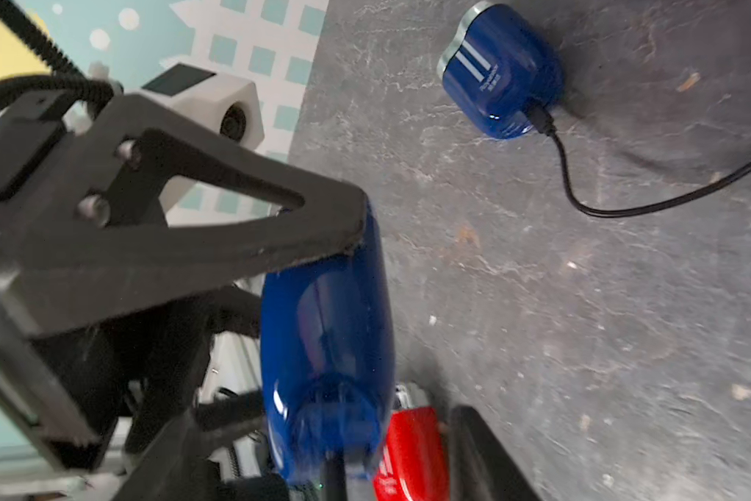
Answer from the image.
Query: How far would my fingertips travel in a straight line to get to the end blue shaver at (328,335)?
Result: 2.5 cm
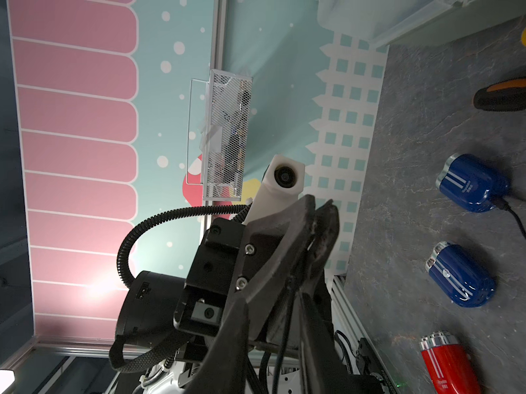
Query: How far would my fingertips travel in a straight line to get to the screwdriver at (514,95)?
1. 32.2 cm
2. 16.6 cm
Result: 1
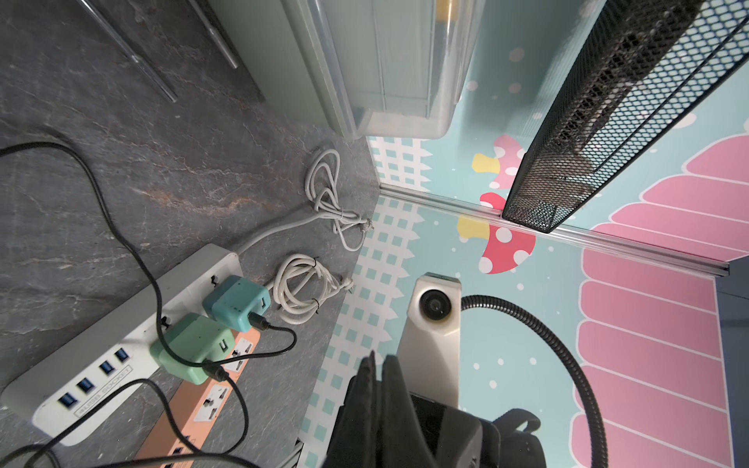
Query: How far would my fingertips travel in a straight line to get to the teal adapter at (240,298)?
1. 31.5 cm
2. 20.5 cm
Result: 2
